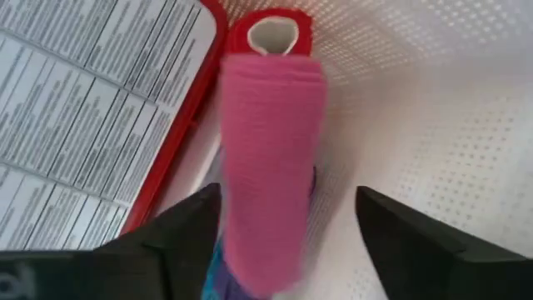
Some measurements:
[request] What would it take, sideways and vertically, for the arm to point at the red first-aid case at (92,108), in m? Roughly is fine. Format: JSON Count right and up as positive.
[reply] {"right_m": -0.09, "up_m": 0.03}
[request] Robot, how far forward along the approach axis is the red first-aid case at (92,108) from your fingertips, in m? Roughly is fine. Format: JSON
[reply] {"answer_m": 0.03}
[request] Am I supposed to move up or down in my camera frame to point at the pink roll at (271,158)? Format: JSON
[reply] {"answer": "up"}
[request] I'd like the distance from the camera to the pink roll at (271,158). Answer in m. Roughly is fine. Format: JSON
[reply] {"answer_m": 0.11}
[request] lateral offset of the pink roll at (271,158) from the end effector's fingertips. Answer in m. Roughly is fine. Format: JSON Count right as positive.
[reply] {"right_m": -0.01}
